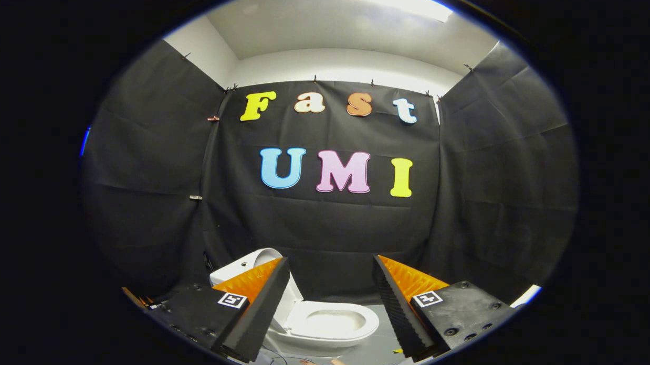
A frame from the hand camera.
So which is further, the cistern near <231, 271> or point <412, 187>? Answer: point <412, 187>
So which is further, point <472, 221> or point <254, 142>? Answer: point <254, 142>
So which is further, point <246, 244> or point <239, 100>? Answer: point <239, 100>
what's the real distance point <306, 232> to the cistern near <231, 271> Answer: 60.2 cm
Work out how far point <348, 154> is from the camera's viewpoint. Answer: 111.5 cm
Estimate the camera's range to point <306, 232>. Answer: 100.0 cm
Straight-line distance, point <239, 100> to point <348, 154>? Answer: 112.7 cm
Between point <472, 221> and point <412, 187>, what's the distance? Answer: 49.4 cm
